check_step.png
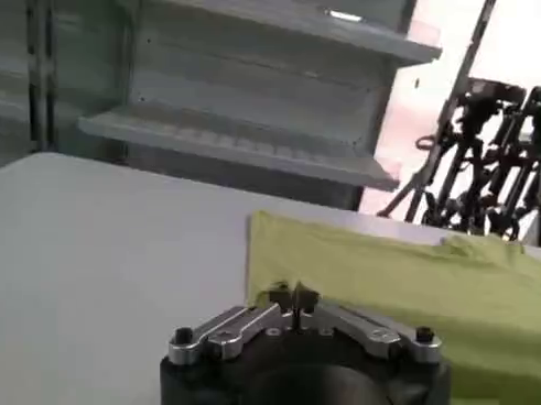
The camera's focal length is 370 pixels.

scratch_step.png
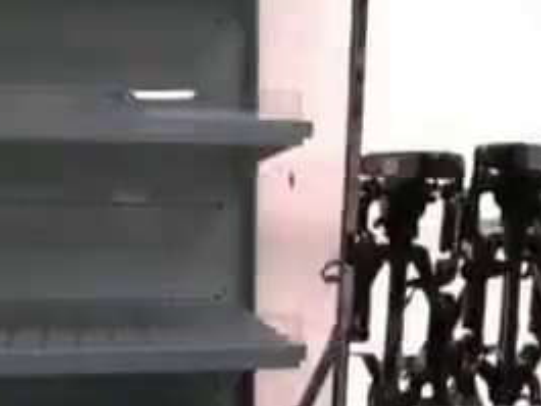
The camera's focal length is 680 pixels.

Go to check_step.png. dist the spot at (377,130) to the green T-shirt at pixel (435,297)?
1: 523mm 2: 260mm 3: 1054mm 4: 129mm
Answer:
3
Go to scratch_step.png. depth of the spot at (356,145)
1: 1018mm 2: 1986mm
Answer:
1
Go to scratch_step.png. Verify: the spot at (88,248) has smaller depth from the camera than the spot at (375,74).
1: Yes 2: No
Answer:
1
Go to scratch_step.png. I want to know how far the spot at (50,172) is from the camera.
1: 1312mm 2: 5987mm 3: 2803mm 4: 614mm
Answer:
1
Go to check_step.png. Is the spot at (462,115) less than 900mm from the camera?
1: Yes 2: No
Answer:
2
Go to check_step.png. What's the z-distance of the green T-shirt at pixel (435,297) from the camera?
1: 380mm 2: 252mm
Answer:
1
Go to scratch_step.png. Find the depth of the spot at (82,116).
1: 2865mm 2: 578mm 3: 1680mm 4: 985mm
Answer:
4
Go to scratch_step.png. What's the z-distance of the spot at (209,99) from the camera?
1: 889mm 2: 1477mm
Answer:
2
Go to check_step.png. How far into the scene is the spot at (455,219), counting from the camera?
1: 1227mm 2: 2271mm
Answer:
1
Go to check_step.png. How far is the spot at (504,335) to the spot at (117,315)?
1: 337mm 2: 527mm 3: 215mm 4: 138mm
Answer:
1
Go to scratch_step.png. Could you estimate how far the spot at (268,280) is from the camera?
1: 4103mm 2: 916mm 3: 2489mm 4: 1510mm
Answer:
4
